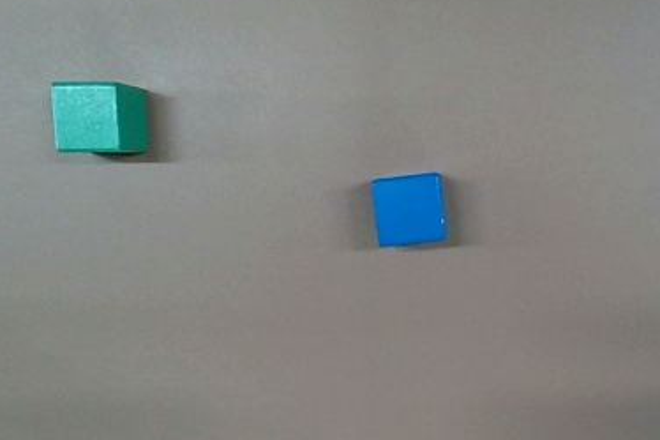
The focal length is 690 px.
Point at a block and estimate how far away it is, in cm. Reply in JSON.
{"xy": [99, 115], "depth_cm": 49.6}
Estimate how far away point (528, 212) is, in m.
0.545
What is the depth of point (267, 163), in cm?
54.5
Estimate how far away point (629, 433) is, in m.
0.576
